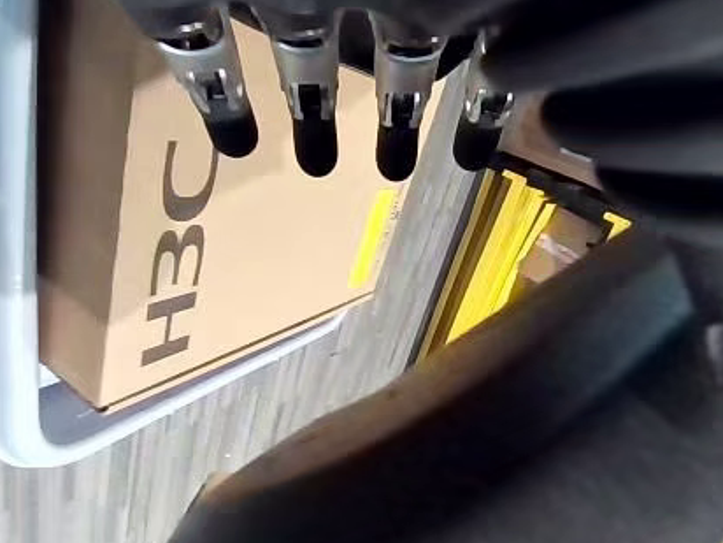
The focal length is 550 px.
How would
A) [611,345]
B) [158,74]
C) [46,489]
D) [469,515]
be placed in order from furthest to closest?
1. [46,489]
2. [158,74]
3. [611,345]
4. [469,515]

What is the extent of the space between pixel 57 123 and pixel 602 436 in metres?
0.320

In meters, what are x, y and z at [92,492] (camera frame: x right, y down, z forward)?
(-0.569, 0.470, 1.181)

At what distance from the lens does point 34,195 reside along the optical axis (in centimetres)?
33.2

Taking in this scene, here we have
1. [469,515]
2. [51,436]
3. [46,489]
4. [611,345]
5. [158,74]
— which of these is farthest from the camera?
[46,489]

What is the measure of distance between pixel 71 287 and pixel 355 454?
308 millimetres

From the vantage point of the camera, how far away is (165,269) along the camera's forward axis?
1.152 ft

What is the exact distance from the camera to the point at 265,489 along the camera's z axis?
0.347ft

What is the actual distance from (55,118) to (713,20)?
1.107 ft

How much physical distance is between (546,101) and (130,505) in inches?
57.70

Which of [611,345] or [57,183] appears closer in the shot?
[611,345]

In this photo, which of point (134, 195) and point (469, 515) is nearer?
point (469, 515)

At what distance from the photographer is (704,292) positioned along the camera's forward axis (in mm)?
75

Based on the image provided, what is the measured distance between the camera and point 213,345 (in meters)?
0.419

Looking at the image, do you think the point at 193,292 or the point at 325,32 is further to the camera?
the point at 193,292

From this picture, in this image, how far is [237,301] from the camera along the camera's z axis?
0.417 metres

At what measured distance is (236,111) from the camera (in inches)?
5.79

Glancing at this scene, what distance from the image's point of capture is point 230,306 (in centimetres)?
41.3

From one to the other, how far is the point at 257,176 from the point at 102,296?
120 mm

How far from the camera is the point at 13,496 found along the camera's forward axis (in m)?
1.028

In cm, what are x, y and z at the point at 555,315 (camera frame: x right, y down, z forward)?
(4.3, 1.0, 11.9)

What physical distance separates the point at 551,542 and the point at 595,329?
48mm

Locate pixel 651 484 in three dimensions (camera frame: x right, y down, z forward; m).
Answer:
(0.058, 0.043, 0.107)
